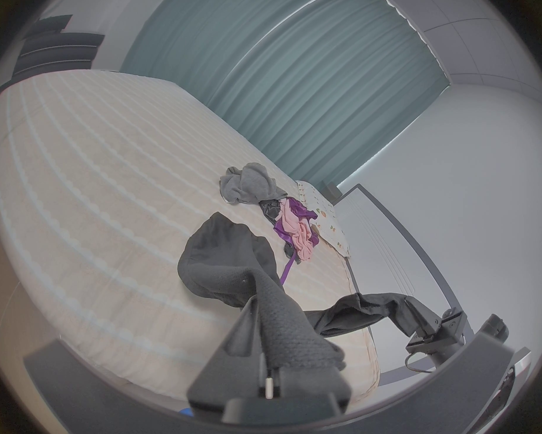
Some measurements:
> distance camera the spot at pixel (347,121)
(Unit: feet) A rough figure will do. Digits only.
4
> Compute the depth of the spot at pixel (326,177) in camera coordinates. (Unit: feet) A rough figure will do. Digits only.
6
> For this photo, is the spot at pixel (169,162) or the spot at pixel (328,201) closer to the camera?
spot at pixel (169,162)
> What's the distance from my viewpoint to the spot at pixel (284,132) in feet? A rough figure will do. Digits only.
5
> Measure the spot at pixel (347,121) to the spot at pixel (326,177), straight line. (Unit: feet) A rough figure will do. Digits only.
2
